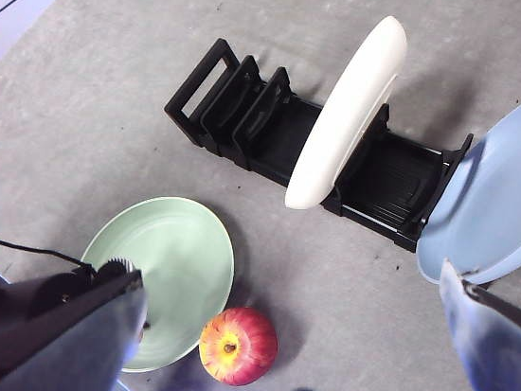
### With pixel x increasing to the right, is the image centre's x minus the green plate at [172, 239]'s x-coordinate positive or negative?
positive

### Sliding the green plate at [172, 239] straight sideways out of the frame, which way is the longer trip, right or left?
right

